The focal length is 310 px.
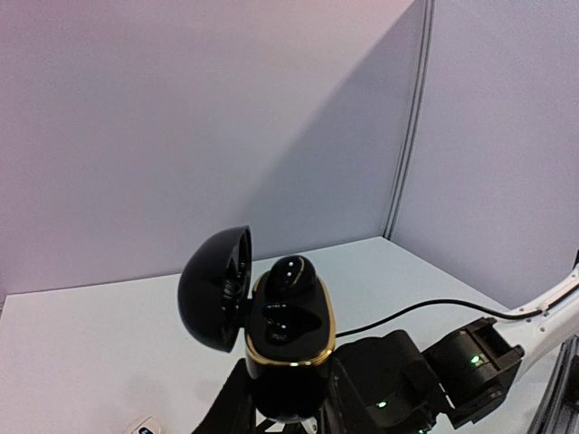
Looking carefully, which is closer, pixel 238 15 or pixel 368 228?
pixel 238 15

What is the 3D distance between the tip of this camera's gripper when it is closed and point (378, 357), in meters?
0.140

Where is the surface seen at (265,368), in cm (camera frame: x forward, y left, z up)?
(6.3, 0.5, -3.5)

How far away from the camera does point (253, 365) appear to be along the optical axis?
0.212 feet

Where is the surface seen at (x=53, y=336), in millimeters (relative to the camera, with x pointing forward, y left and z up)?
(397, 401, -214)

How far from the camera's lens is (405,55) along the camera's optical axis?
83.6 centimetres

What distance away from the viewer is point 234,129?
624mm

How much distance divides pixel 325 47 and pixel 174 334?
0.698 metres

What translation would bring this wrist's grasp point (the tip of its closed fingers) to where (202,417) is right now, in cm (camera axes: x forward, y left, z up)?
(25.1, 11.5, -22.4)

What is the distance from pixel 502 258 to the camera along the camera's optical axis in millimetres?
738

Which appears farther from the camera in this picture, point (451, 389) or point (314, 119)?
point (314, 119)

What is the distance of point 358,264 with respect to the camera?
0.831 m

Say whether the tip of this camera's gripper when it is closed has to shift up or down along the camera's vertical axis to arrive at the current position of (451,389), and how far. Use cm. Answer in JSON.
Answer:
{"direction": "down", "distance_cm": 9.7}

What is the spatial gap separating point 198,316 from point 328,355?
3.1cm

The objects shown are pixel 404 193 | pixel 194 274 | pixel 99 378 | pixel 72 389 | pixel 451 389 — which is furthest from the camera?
pixel 404 193

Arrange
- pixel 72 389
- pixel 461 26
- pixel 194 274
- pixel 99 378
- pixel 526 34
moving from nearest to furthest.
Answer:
pixel 194 274 → pixel 72 389 → pixel 99 378 → pixel 526 34 → pixel 461 26

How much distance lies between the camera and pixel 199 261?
0.076m

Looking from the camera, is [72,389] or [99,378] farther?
[99,378]

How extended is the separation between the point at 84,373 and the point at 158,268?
30.8cm

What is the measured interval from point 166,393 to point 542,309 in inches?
18.87

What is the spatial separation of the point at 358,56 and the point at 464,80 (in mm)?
354

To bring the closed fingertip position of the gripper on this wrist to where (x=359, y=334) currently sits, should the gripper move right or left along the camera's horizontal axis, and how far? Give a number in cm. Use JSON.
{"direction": "right", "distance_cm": 14.1}

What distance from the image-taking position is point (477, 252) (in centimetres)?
80.8

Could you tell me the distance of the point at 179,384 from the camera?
1.273ft

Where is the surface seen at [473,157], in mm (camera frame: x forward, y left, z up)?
(794, -555, 163)

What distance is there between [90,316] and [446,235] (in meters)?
0.980

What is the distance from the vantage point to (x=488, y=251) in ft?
2.548
